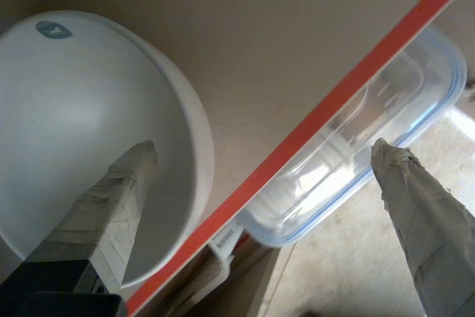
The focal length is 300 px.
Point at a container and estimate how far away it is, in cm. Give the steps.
Pixel: (396, 105)
Edges: (255, 238), (457, 49)
Apparent size = √((457 - 255)² + (238 - 49)²) = 277 px
Actual size ≈ 30.5 cm
Depth = focal length × actual size / apparent size = 300 × 30.5 / 277 = 33.0 cm
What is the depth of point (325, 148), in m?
0.360
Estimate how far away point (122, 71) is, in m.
0.142
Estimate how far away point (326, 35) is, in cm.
14.8
